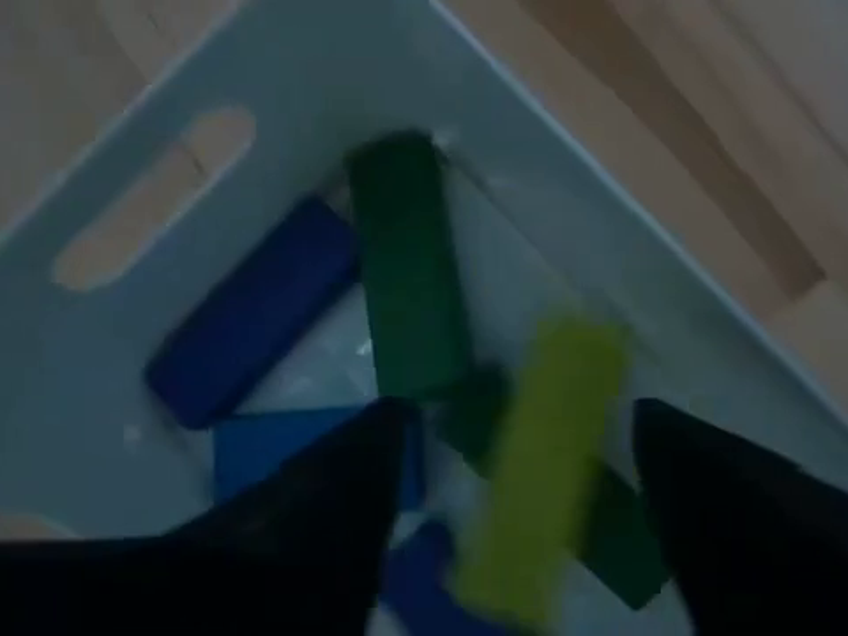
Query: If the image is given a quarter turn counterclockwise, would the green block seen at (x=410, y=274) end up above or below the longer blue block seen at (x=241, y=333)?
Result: above
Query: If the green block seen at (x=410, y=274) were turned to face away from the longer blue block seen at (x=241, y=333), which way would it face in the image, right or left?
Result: right
